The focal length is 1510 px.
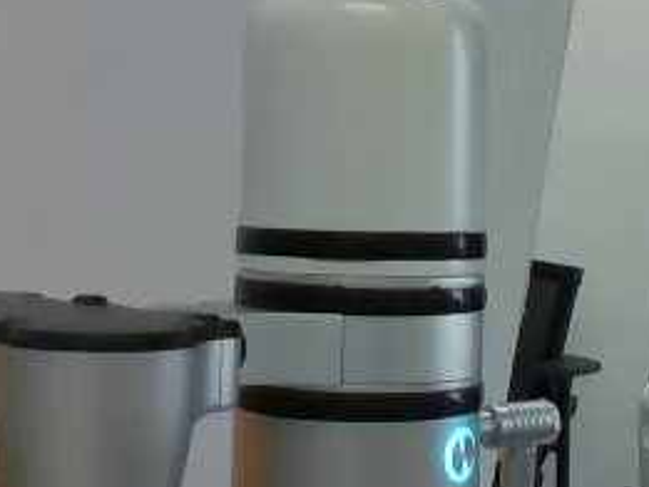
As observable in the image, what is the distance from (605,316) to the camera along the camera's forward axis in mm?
2779

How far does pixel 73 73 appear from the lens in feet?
2.812

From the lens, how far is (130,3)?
2.785 feet

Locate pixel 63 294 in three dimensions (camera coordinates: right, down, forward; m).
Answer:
(-0.146, 0.028, 0.868)

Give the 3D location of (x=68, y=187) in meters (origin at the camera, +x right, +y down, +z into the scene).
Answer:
(-0.143, -0.032, 0.862)

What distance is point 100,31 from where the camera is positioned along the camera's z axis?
2.798ft

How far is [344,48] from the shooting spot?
389 mm

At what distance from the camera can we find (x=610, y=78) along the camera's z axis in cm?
275.2

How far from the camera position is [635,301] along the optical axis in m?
2.766

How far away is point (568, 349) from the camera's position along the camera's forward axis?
9.146 ft

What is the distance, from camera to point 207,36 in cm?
84.3

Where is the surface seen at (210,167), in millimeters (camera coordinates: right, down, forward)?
(-64, -42, 848)
